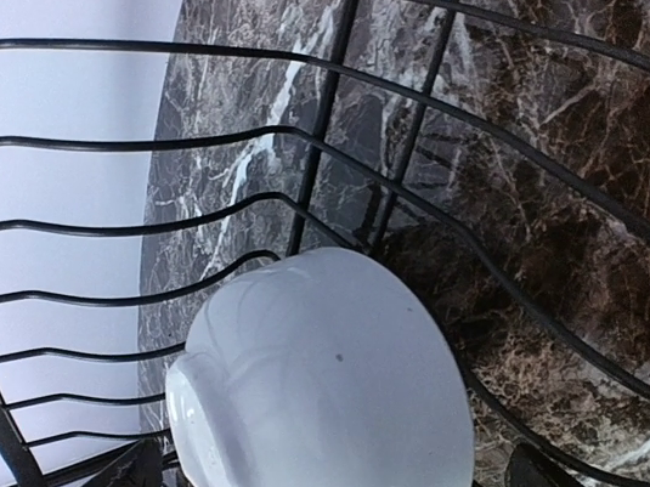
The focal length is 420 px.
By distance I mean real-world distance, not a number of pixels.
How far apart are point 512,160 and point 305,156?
9.3 centimetres

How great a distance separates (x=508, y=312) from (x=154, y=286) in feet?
1.116

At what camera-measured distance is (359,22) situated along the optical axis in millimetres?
141

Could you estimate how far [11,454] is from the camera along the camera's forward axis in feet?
0.428

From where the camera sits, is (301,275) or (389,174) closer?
(301,275)

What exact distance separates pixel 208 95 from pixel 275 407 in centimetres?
20.7

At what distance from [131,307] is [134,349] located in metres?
0.103

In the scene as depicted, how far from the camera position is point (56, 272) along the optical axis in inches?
14.81

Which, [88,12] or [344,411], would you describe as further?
[88,12]

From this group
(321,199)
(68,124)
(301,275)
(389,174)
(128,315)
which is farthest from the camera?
(128,315)

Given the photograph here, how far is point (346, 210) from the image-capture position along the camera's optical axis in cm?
16.4

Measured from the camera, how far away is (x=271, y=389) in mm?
81

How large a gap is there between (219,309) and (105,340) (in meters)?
0.494

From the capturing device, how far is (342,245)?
16.8cm

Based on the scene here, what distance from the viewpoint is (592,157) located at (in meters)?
0.092

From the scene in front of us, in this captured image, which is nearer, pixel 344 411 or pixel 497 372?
pixel 344 411

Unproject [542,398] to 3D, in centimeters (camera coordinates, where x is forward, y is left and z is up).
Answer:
(11.2, -6.8, -4.8)

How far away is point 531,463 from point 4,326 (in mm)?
505

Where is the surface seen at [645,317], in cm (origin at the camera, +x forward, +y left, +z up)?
(8.6, -8.4, -1.9)

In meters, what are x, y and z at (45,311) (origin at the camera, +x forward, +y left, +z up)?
(0.399, 0.320, -0.074)

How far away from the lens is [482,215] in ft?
0.395

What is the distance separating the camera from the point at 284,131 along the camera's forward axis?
18.2 cm

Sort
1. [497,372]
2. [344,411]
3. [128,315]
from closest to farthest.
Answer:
1. [344,411]
2. [497,372]
3. [128,315]
